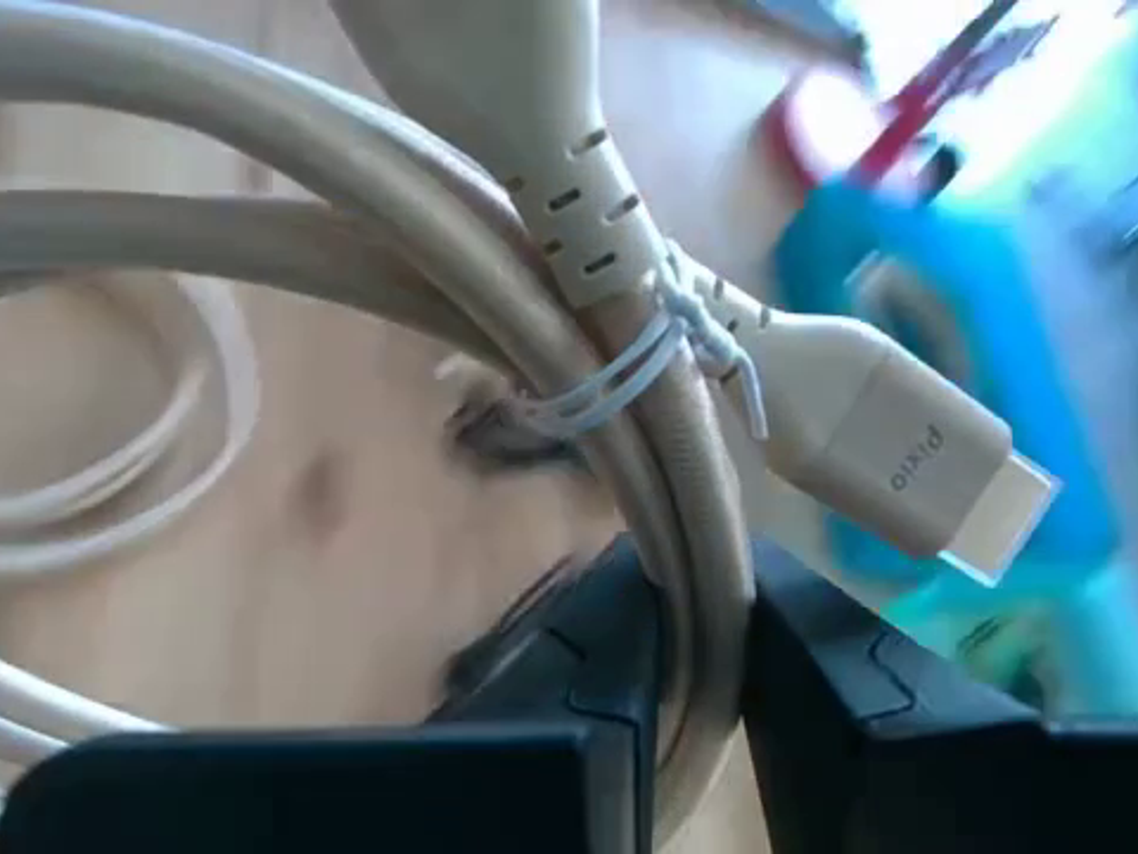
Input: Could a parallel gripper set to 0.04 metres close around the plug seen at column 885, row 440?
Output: Yes.
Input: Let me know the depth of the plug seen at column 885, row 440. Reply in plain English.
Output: The depth is 0.087 metres.
